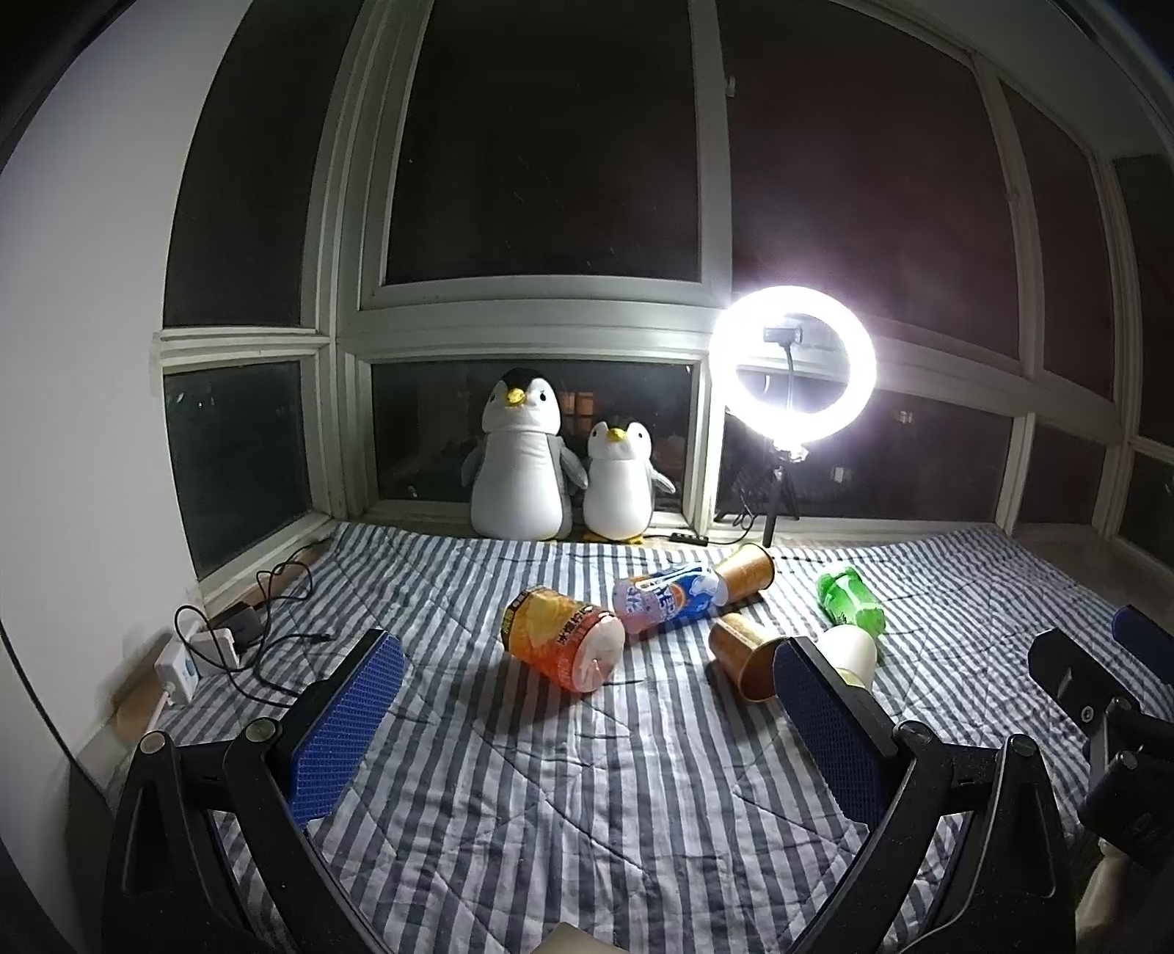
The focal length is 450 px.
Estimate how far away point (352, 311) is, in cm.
74.3
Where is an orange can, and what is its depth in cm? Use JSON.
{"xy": [563, 637], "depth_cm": 39.4}
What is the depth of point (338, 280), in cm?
72.0
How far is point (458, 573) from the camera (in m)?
0.641
